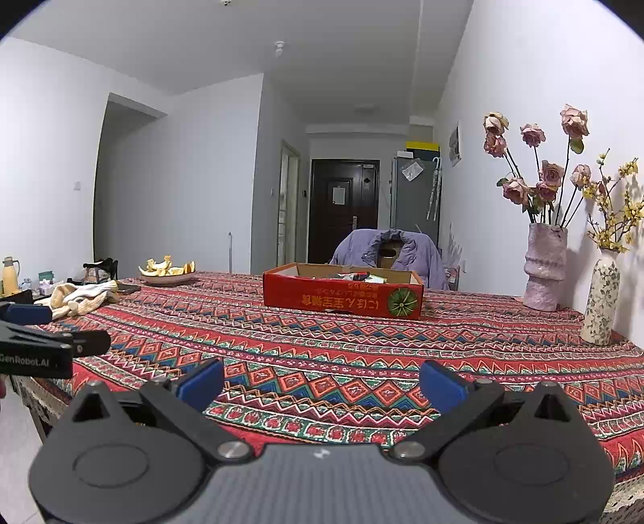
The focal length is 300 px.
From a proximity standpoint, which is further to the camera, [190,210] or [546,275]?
[190,210]

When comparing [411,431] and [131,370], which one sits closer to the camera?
[411,431]

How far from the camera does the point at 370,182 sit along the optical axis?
15.806ft

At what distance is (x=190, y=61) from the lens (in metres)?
2.226

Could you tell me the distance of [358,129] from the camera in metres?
4.356

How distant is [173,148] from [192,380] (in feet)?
12.759

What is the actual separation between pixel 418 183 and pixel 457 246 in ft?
3.828

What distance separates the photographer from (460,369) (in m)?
0.346

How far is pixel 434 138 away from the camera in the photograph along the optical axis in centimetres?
334.5

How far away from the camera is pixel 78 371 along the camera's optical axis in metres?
0.257

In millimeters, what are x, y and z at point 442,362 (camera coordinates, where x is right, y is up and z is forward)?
(160, -96, 374)

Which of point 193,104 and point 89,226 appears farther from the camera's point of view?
point 193,104

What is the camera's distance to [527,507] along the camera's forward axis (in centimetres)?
3.2

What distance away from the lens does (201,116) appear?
9.516 feet

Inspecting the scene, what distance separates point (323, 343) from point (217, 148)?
3232 millimetres

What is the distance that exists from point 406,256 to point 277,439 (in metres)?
1.342

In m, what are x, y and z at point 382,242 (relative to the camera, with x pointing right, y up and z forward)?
(0.303, 0.252, 1.506)

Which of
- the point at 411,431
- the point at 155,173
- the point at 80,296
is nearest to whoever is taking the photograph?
the point at 411,431

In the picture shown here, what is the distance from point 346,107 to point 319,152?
1262 mm

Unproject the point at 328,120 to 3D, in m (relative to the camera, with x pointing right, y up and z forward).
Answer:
(0.071, 2.739, 4.267)

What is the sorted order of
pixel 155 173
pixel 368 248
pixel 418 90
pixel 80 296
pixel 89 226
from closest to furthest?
pixel 80 296 < pixel 368 248 < pixel 89 226 < pixel 418 90 < pixel 155 173

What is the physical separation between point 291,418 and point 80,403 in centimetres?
20.6

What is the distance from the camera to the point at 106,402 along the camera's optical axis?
62mm
